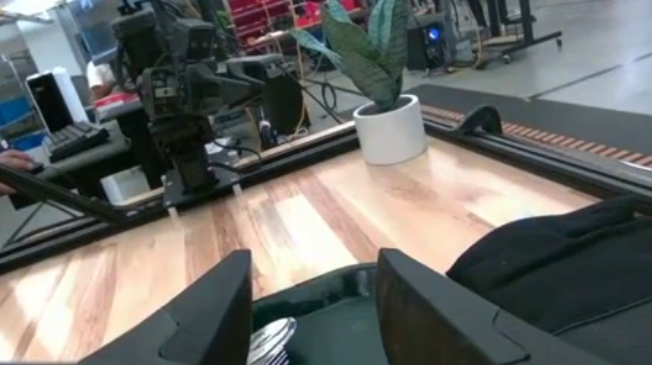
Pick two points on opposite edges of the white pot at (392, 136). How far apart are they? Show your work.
True span ≈ 9.2 cm
Opposite edges: (358, 138), (422, 124)
Span in pixels = sqrt((422 - 358)^2 + (138 - 124)^2) = 66 px
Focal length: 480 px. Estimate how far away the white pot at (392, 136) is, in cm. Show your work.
Distance = focal length * true span / span in pixels = 480 * 9.2 / 66 = 66.9 cm
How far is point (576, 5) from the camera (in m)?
5.137
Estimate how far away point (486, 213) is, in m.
0.478
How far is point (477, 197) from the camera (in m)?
0.514
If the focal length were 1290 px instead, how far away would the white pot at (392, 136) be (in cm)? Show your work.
Distance = focal length * true span / span in pixels = 1290 * 9.2 / 66 = 179.8 cm
